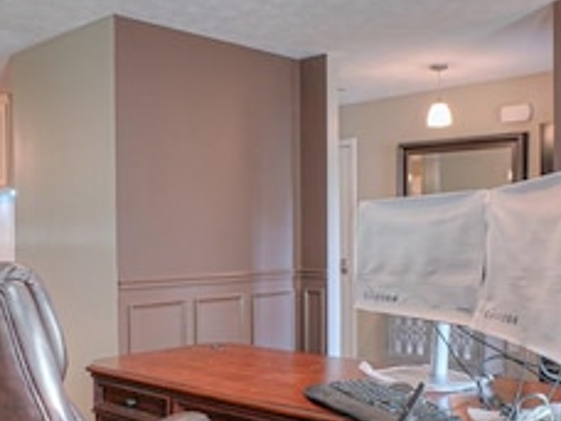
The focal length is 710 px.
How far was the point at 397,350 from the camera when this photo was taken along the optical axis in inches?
245

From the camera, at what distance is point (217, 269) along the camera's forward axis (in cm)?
455

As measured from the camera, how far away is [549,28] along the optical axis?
4486 millimetres

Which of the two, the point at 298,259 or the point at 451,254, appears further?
the point at 298,259

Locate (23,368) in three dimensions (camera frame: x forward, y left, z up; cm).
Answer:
(122, 47, -28)

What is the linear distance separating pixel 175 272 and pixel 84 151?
2.99 ft

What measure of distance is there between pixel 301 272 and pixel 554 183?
3631 mm

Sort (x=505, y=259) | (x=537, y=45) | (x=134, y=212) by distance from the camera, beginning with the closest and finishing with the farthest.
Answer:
(x=505, y=259), (x=134, y=212), (x=537, y=45)

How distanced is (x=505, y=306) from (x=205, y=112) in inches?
122

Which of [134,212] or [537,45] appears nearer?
[134,212]

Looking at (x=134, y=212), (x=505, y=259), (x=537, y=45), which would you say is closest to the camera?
(x=505, y=259)

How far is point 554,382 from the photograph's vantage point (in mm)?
1847

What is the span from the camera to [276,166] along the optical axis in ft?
16.5

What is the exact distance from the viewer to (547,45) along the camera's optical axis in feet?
16.0

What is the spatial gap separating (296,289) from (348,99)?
218 centimetres

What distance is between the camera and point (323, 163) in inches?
200

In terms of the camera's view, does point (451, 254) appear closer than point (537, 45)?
Yes

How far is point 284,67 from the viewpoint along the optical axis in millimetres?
5101

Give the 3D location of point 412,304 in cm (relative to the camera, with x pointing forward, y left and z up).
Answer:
(211, -37, -28)

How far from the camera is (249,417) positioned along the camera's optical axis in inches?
74.3

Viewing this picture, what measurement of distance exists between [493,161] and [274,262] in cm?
208

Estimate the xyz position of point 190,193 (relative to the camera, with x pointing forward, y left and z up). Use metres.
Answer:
(4.41, 0.58, 0.10)

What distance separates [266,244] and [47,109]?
171cm
